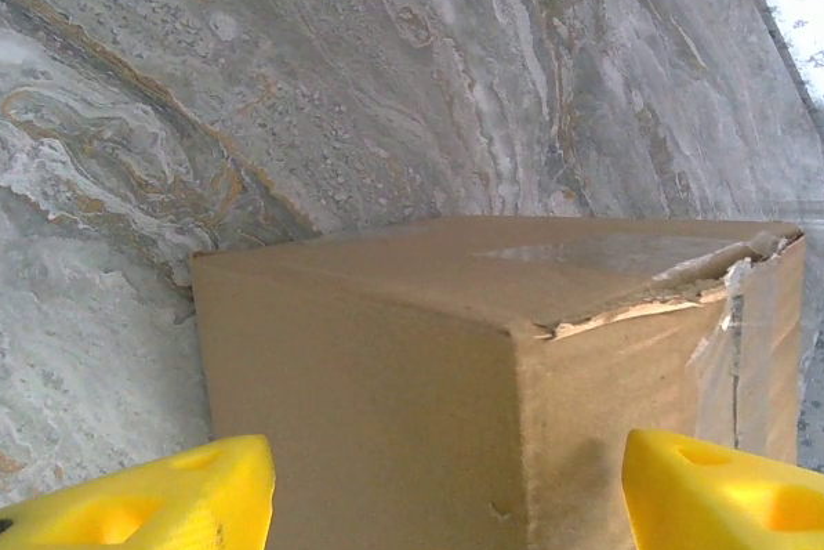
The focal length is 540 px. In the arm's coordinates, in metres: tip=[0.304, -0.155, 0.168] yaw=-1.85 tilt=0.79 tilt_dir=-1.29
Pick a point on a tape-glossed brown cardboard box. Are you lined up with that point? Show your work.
Tape-glossed brown cardboard box: pixel (447, 377)
Going straight down, the gripper lands at: (339, 408)
Gap right in the picture ~ 0.003 m
Gap up in the picture ~ 0.014 m
Picture right, in the arm's axes = (cos(yaw), sin(yaw)) = (cos(-1.85), sin(-1.85)) = (-0.276, -0.961)
Picture up, in the arm's axes = (-sin(yaw), cos(yaw)) = (0.961, -0.276)
Move = gap right * picture right + gap up * picture up = 0.003 * (-0.276, -0.961) + 0.014 * (0.961, -0.276) = (0.013, -0.007) m
Target = tip + move = (0.304, -0.155) + (0.013, -0.007) = (0.317, -0.162) m
Length of the move = sqrt(0.013**2 + (-0.007)**2) = 0.015 m
Lined up (within 0.02 m)? 0.015 < 0.02, so yes
